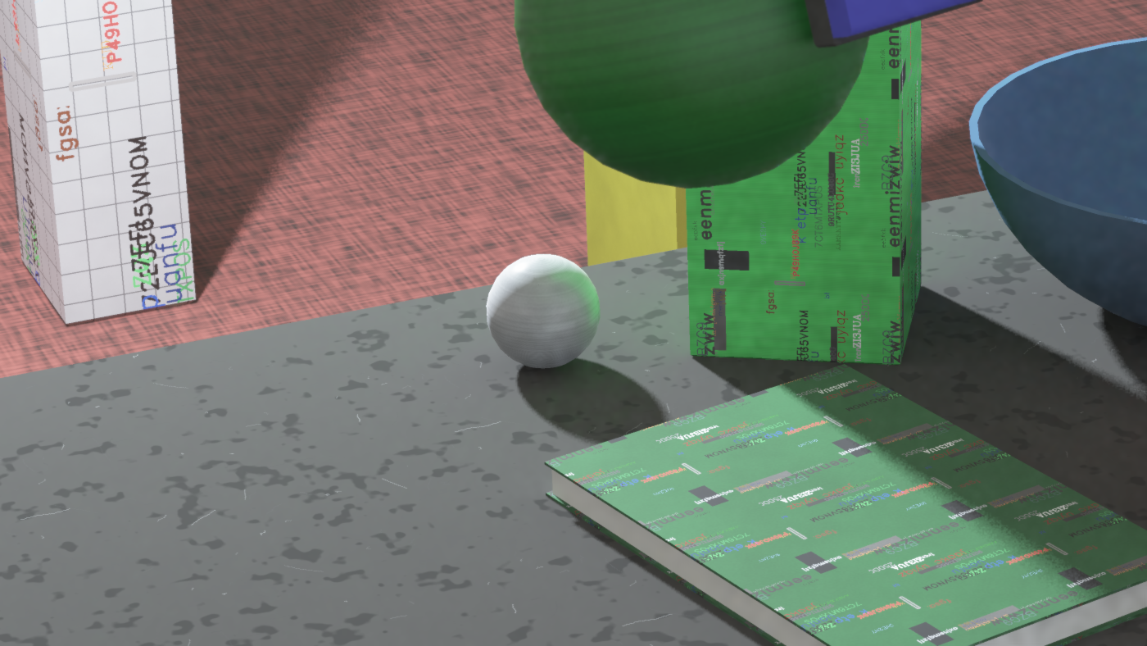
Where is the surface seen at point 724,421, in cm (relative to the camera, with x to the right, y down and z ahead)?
(5.0, 3.3, 134.3)

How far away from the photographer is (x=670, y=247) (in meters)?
2.91

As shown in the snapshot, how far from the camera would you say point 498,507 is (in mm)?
1319

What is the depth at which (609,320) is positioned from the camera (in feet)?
4.76

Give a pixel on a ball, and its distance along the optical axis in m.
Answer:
[543,311], 1.392 m

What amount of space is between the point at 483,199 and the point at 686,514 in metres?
2.12

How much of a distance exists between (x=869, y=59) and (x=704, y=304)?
110 millimetres

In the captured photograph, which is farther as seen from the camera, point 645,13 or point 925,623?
point 925,623

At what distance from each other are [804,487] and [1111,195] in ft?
0.84

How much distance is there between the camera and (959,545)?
125.6 cm

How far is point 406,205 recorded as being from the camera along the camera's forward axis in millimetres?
3388

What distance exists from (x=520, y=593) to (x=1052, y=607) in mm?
167

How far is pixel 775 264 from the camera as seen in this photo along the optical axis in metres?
1.40

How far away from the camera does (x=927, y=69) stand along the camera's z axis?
3.63 m

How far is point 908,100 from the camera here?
1.40 metres

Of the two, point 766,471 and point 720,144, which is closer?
point 720,144

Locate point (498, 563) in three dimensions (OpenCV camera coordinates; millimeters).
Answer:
(-24, 76, 1283)

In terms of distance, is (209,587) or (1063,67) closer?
(209,587)
